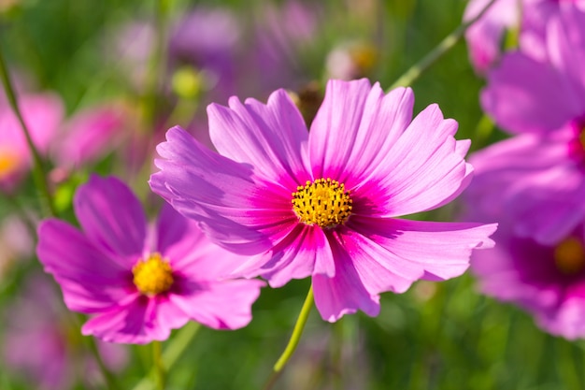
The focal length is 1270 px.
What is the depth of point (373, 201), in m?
0.304
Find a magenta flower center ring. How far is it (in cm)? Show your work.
Pixel: (322, 203)
Endpoints: (292, 200), (351, 206)
Span in the image = √((351 - 292)² + (206 - 200)²) = 59 px
Physical span ≈ 1.4 cm
Distance = focal length × physical span / span in the image = 1270 × 1.4 / 59 = 30.1 cm
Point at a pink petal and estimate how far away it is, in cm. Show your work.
Pixel: (417, 254)
Endpoints: (357, 243), (492, 245)
Span in the image = √((492 - 357)² + (245 - 243)²) = 135 px
Physical span ≈ 3.0 cm
Distance = focal length × physical span / span in the image = 1270 × 3.0 / 135 = 28.2 cm
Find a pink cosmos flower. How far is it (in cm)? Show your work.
Pixel: (327, 192)
Endpoints: (156, 164), (492, 225)
Span in the image = √((492 - 156)² + (225 - 164)²) = 341 px
Physical span ≈ 7.9 cm
Distance = focal length × physical span / span in the image = 1270 × 7.9 / 341 = 29.4 cm
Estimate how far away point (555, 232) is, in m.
0.345
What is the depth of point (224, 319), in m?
0.287
